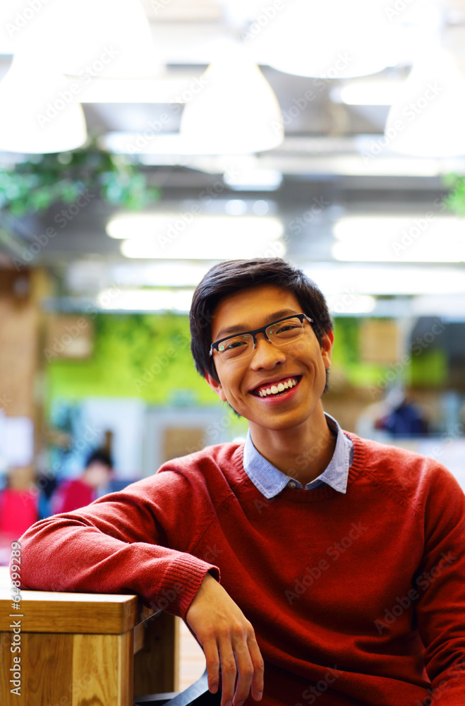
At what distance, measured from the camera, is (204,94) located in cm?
225

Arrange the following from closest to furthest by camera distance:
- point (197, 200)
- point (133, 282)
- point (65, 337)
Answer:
point (197, 200), point (133, 282), point (65, 337)

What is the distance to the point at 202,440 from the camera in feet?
22.6

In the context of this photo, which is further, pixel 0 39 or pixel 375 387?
pixel 375 387

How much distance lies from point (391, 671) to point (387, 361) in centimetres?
655

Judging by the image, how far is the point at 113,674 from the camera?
1.01 m

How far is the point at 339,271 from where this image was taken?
550 centimetres

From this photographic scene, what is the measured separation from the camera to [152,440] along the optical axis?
716 cm

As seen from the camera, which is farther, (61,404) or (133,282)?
(61,404)

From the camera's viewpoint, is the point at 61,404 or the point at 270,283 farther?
the point at 61,404

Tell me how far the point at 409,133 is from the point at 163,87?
4.33 feet

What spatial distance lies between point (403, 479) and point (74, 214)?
151 inches

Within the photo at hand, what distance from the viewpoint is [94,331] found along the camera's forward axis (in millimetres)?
8234

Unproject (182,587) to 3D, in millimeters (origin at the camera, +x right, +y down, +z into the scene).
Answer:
(-77, 357, 1053)

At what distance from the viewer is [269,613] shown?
1256 mm

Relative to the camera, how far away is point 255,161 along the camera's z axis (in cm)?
402

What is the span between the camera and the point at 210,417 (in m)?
7.00

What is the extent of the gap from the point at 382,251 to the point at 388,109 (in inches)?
67.5

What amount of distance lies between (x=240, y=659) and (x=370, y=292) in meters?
5.24

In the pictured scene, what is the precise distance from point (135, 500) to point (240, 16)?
6.80 feet

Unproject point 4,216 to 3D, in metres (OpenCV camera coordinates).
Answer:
(-1.48, -0.89, 4.47)

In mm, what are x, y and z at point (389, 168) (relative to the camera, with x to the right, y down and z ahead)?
(964, -1131, 4223)

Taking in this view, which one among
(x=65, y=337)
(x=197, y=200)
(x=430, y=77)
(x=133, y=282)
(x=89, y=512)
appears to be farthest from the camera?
(x=65, y=337)
